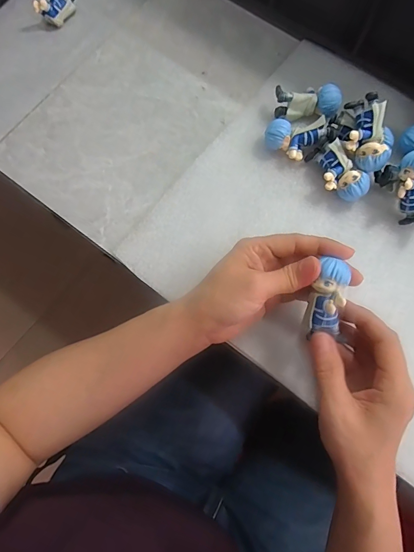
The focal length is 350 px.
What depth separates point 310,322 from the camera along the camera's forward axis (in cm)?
26.4

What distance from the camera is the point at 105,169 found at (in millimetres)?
349

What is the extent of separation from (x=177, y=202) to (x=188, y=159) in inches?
1.90

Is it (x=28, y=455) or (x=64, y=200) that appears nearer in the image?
(x=28, y=455)

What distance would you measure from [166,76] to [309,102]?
15.4 centimetres

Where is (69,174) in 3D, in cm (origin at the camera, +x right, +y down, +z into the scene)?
(-13.5, -9.9, 34.7)

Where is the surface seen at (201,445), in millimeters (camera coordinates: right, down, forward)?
(-7, 215, 448)

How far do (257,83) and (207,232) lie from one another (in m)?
0.18

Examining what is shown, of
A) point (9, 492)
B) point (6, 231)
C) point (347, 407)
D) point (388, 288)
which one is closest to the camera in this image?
point (347, 407)

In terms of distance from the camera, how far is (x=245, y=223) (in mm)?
331

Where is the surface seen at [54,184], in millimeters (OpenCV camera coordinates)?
(-147, -88, 344)

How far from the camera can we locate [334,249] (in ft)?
0.83

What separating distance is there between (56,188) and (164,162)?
107mm

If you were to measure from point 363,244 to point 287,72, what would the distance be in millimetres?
201

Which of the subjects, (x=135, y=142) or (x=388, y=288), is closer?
(x=388, y=288)

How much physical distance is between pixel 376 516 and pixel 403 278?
190 mm

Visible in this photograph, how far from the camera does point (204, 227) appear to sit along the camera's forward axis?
32.8 centimetres

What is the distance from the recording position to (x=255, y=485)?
466 millimetres

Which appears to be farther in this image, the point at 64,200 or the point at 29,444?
the point at 64,200

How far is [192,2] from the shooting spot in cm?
40.4

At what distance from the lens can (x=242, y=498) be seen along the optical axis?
0.46 m

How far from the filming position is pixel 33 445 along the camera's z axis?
282mm

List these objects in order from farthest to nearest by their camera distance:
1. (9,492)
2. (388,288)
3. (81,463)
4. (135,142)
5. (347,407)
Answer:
(81,463) → (135,142) → (388,288) → (9,492) → (347,407)
